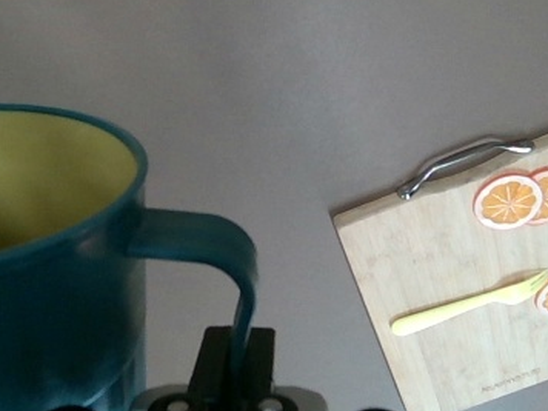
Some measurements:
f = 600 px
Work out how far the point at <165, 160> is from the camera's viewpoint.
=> ~45.3 cm
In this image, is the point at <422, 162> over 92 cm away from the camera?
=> no
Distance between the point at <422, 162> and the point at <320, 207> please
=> ~9.2 cm
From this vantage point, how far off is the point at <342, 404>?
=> ~67.8 cm
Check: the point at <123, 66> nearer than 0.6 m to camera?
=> yes
